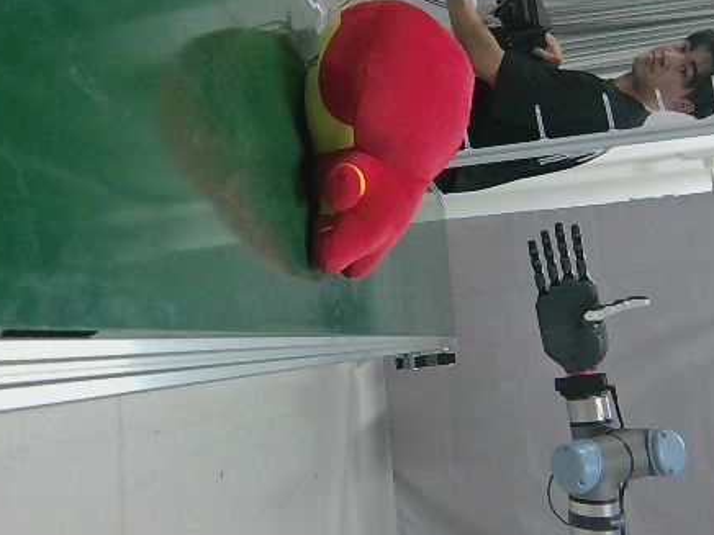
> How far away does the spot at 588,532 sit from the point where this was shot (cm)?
118.3
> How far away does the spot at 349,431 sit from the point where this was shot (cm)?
137.2
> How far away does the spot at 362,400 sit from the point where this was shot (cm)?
149.9
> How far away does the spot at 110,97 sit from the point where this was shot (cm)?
24.8
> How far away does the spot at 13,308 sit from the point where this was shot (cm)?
19.3
